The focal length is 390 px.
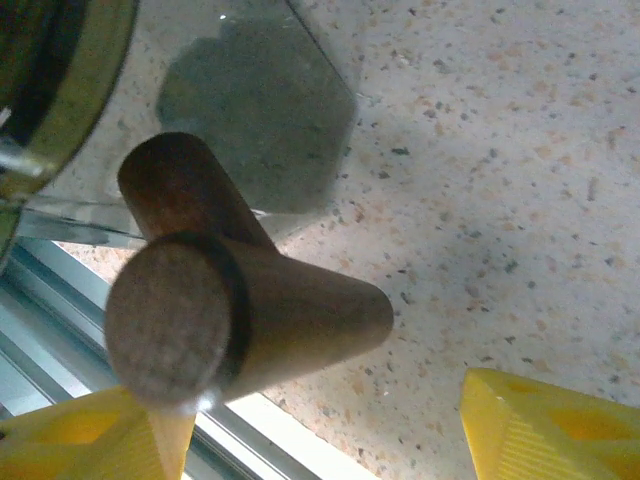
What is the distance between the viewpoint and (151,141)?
0.07 meters

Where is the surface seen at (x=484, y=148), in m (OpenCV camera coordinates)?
(0.049, -0.029, 0.116)

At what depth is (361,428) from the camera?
126 millimetres

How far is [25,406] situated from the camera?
183 mm

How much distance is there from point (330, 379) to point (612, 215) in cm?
9.6

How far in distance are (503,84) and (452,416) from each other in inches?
3.95

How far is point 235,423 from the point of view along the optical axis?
143 millimetres

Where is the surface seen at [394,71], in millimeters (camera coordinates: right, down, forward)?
(24, -56, 127)

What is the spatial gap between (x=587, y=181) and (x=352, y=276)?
73mm

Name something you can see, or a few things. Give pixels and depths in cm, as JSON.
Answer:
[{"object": "wooden handle", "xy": [250, 300], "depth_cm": 4.0}]

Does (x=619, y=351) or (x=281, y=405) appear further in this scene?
(x=281, y=405)

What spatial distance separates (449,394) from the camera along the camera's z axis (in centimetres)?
11.7

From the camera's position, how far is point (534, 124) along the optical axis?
112mm

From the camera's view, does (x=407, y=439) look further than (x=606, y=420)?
Yes

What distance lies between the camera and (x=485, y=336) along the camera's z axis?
0.11 m

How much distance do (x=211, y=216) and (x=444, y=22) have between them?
105 mm

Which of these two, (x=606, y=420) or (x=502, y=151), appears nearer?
(x=606, y=420)

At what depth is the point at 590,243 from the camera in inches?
4.18
